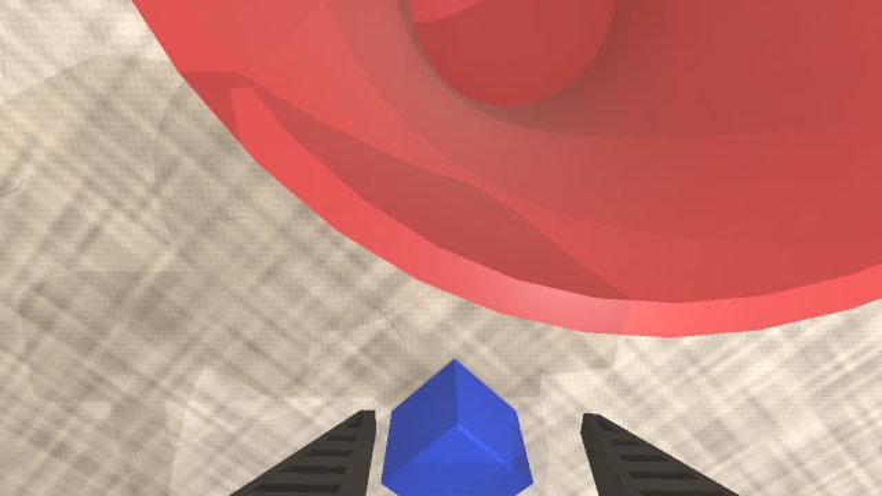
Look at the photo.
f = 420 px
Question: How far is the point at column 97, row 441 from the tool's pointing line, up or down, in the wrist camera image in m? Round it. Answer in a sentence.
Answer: It's 0.03 m down.

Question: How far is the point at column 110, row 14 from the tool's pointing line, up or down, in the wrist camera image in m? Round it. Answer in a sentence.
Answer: It's 0.11 m up.

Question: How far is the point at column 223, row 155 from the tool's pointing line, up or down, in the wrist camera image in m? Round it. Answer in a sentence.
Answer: It's 0.07 m up.

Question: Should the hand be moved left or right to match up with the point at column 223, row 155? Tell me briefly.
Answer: Hmm, left.

